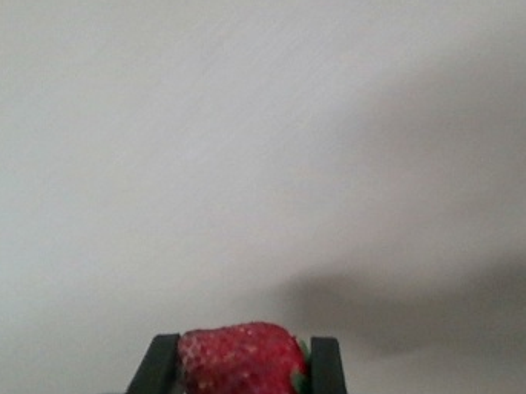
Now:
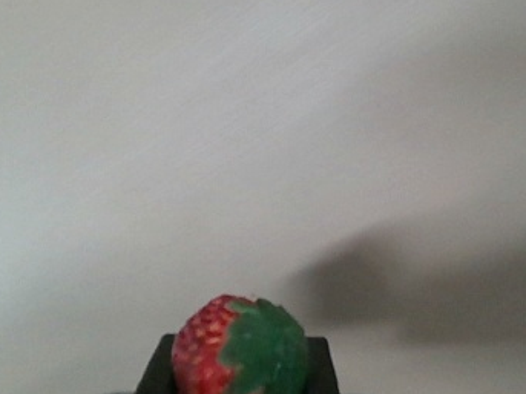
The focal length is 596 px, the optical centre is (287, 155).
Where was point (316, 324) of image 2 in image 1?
[423, 223]
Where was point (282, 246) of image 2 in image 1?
[392, 138]
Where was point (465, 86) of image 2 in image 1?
out of view
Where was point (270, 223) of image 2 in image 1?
[380, 114]
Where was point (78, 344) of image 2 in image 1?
[140, 264]
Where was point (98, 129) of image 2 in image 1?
[189, 19]
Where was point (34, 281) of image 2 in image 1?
[93, 194]
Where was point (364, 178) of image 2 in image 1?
[487, 62]
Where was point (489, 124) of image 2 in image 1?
out of view
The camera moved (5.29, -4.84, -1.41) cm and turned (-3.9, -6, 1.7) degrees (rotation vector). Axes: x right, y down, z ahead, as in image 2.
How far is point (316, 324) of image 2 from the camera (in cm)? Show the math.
Same point in image 1: (423, 223)
Lens distortion: small
Corrected for the turn = (423, 223) rotated by (3.9, 6, -1.7) degrees = (491, 178)
Shift in x = 491 - 316 = 175 px
Pixels from centre = 491 - 287 = 204 px
Depth = (focal length * move right - pixels from centre * move ahead) / shift = (596 * 5.29 - 204 * (-1.41)) / 175 = (3152.84 - (-287.64)) / 175 = 3440.48 / 175 = 19.7 cm
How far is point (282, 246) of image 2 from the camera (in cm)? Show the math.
Same point in image 1: (392, 138)
Lens distortion: small
Corrected for the turn = (392, 138) rotated by (3.9, 6, -1.7) degrees = (457, 92)
Shift in x = 457 - 282 = 175 px
Pixels from centre = 457 - 287 = 170 px
Depth = (focal length * move right - pixels from centre * move ahead) / shift = (596 * 5.29 - 170 * (-1.41)) / 175 = (3152.84 - (-239.7)) / 175 = 3392.54 / 175 = 19.4 cm
